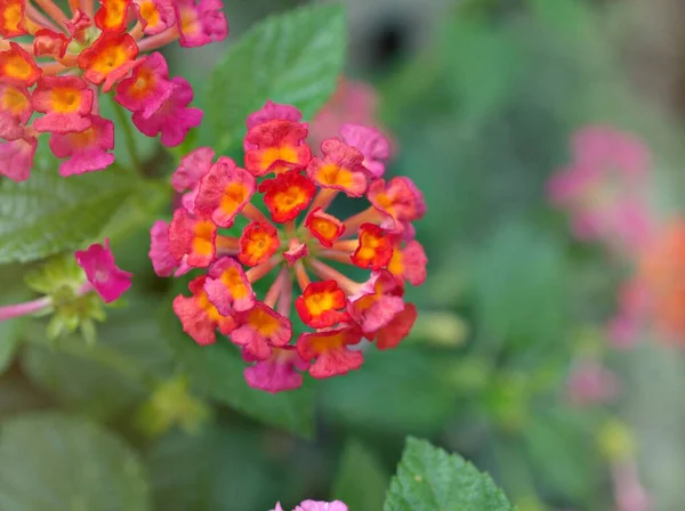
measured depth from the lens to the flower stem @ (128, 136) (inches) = 6
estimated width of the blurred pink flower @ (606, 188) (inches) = 1
